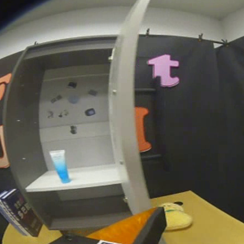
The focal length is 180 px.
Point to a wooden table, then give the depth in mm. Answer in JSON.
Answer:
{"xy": [211, 239], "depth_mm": 440}

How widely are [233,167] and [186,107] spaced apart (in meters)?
0.557

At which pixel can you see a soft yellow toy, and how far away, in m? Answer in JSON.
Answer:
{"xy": [178, 216], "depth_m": 0.625}

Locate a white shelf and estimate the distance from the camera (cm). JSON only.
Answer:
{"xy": [84, 178], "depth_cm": 63.0}

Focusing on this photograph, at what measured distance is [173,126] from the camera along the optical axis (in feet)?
3.511

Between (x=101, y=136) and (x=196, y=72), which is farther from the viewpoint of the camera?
(x=196, y=72)

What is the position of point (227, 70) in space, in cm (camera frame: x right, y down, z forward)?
(70.0, -45.6, 109.4)

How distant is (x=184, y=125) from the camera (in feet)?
3.516

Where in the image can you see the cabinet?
(30, 123)

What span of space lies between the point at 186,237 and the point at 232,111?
95.5cm

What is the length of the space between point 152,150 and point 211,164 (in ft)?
1.344

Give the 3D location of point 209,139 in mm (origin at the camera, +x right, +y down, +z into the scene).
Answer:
(554, 128, 1056)

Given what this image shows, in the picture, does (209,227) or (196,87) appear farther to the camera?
(196,87)

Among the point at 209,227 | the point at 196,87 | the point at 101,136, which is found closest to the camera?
the point at 209,227

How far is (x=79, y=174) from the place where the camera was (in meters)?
0.698

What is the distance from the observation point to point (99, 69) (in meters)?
0.867

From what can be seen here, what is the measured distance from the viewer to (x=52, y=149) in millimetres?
812

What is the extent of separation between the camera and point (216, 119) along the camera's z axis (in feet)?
3.523

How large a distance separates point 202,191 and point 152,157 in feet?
1.450

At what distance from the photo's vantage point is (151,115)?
1104mm

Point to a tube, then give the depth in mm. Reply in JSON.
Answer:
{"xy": [59, 165], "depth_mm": 574}

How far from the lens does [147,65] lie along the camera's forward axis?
1.127 m
